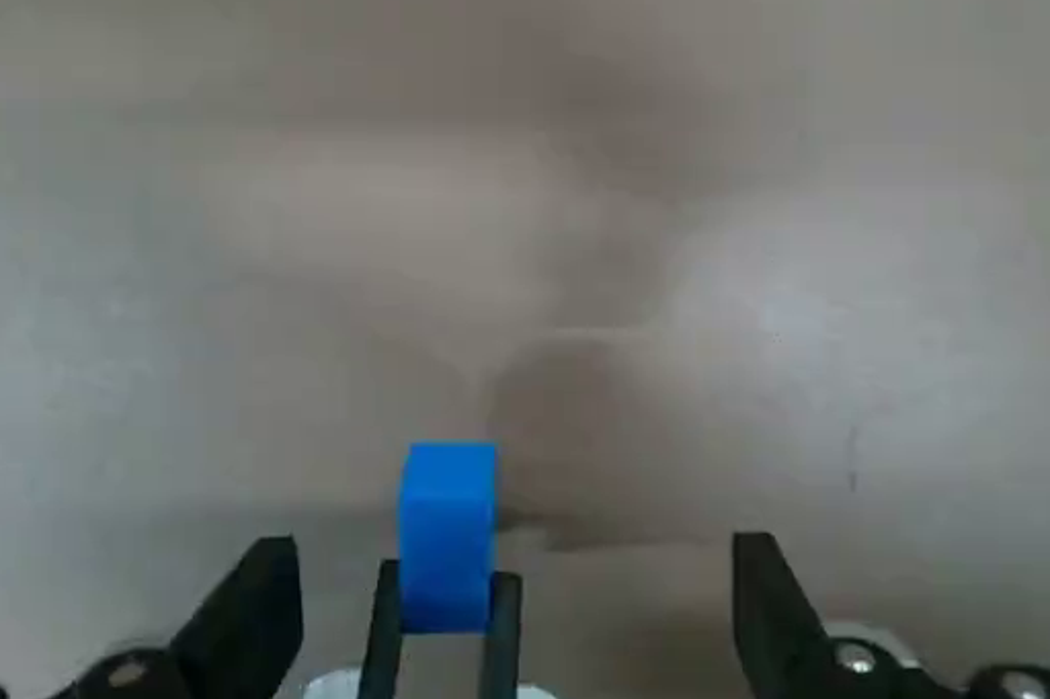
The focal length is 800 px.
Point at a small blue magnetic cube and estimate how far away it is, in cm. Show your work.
Location: (448, 488)
Edge pixels: (447, 443), (447, 632)
Span in the image = 632 - 443 = 189 px
Actual span ~ 3.4 cm
Depth = focal length * actual span / span in the image = 800 * 3.4 / 189 = 14.4 cm
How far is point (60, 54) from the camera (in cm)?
17.3
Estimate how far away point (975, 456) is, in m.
0.20
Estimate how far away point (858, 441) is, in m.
0.20
